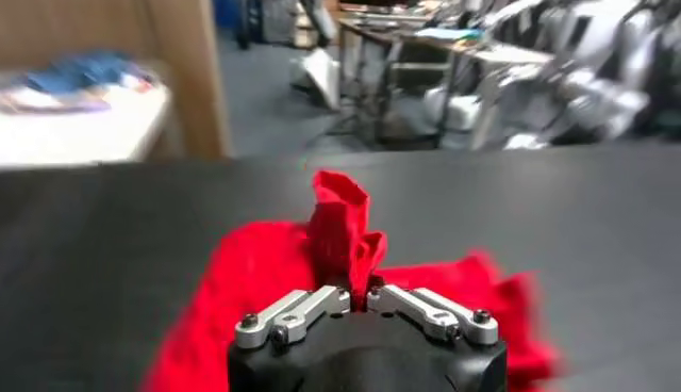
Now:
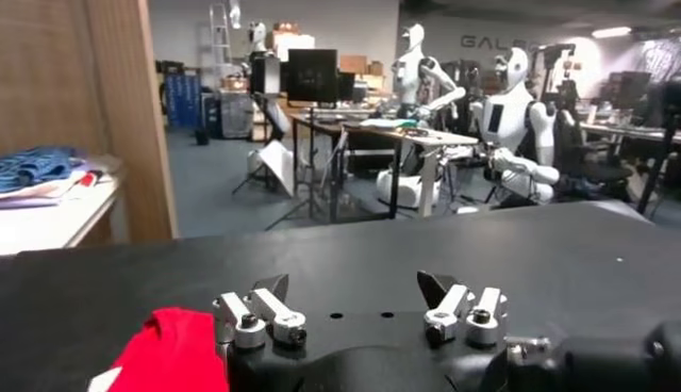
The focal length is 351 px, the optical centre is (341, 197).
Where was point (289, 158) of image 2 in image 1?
[335, 68]
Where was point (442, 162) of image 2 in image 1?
[502, 83]
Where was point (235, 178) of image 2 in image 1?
[277, 87]
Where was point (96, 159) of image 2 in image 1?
[146, 64]
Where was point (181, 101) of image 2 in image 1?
[222, 0]
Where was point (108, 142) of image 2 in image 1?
[155, 44]
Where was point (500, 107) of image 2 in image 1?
[588, 18]
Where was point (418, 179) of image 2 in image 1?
[473, 100]
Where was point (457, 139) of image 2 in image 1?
[525, 56]
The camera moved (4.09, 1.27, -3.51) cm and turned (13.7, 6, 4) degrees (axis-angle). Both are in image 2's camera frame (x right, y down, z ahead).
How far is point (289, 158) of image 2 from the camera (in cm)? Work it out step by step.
Match in image 1: (335, 68)
Lens distortion: small
Without the rotation = (335, 68) rotated by (-13.7, -6, -4) degrees = (294, 158)
Shift in x = 294 - 289 = 5 px, too small to triangulate
Estimated depth: about 356.1 cm
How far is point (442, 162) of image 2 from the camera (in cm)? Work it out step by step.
Match in image 1: (502, 83)
Lens distortion: small
Without the rotation = (502, 83) rotated by (-13.7, -6, -4) degrees = (448, 165)
Shift in x = 448 - 442 = 6 px, too small to triangulate
Estimated depth: about 217.0 cm
